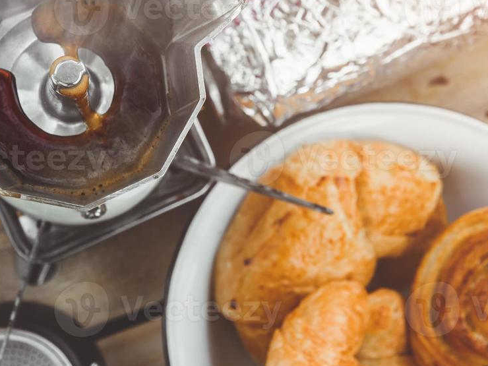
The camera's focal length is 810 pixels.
Query: How long do you think the croissant at 316,240 is? Use mm. Tell me briefly.
Result: close to 103 mm
Query: What is the true 3D distance from the aluminum moka pot body at 30,58 to the croissant at 316,240? Use mm. Tell me briefly.
Result: Best guess: 134 mm.
Query: From this vantage point, how far off is the aluminum moka pot body at 30,58? Use mm. Tell me briefly.
Result: Roughly 287 mm.
